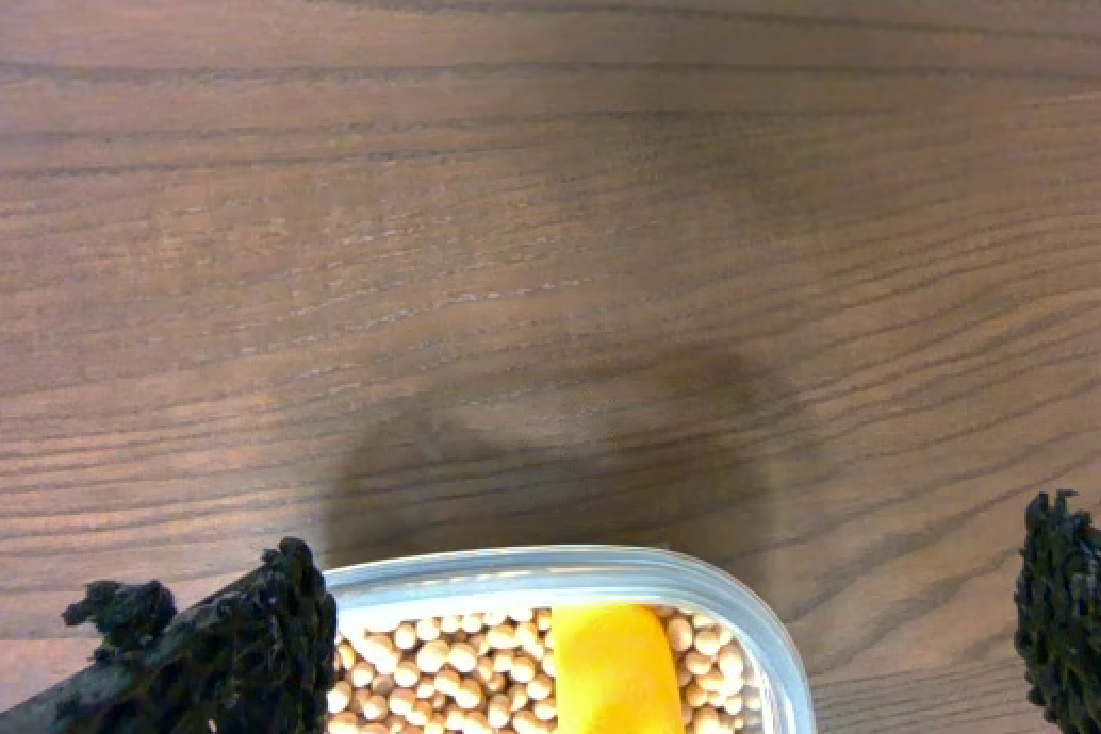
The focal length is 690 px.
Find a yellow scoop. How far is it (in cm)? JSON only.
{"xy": [614, 666], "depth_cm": 16.6}
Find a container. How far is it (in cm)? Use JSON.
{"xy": [388, 592], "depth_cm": 15.9}
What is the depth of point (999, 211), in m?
0.236
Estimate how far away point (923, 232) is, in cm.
23.5
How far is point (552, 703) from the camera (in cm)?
18.3
